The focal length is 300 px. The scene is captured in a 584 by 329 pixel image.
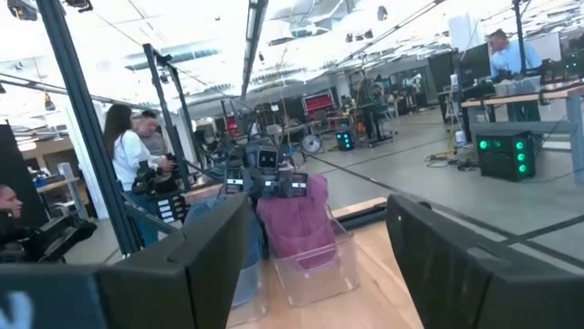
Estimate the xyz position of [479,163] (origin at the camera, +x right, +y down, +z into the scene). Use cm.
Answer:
(224.2, -1.8, 351.9)

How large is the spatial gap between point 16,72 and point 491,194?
653.6 centimetres

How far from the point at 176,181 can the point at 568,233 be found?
9.581 ft

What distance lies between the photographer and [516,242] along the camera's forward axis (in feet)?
7.09

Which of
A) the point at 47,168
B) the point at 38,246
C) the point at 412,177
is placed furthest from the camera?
the point at 47,168

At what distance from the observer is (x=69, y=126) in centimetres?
484.8

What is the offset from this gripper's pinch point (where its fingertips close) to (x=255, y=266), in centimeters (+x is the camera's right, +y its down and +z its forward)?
(-8.7, 20.3, 54.1)

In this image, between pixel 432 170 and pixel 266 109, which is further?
pixel 266 109

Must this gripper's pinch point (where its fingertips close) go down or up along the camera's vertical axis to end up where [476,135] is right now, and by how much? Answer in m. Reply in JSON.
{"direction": "up", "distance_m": 0.356}

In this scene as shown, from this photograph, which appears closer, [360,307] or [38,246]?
[360,307]

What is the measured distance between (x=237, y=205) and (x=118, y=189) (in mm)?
786

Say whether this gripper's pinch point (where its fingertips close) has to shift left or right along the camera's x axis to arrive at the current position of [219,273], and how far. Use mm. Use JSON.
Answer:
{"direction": "left", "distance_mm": 28}

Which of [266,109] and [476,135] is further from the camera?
[266,109]

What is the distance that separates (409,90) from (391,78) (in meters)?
0.40

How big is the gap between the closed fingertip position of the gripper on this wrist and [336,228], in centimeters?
64.8

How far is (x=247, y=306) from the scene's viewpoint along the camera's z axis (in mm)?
596

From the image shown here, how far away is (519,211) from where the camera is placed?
2.57 metres

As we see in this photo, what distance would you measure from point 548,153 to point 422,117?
2.35 metres

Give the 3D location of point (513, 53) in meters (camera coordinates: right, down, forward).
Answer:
(2.566, -1.281, 3.407)

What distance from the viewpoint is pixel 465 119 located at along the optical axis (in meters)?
4.25

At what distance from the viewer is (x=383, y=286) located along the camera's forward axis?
561 mm

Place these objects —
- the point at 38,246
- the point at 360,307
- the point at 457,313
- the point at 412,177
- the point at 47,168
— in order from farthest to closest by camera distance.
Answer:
1. the point at 47,168
2. the point at 412,177
3. the point at 38,246
4. the point at 360,307
5. the point at 457,313

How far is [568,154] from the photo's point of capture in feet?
10.52

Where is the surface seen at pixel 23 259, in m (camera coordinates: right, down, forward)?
(-0.687, 0.242, 0.760)

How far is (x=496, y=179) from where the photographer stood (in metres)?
3.38

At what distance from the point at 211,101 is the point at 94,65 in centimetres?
183.8

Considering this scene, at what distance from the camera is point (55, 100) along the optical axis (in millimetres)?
4785
